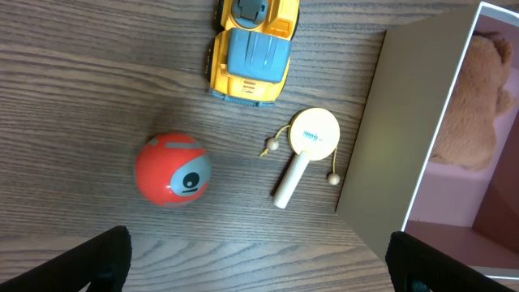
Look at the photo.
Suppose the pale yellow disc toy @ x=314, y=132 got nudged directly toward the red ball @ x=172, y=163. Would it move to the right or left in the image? Left
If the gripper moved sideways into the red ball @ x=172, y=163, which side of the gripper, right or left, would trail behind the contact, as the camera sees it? Right
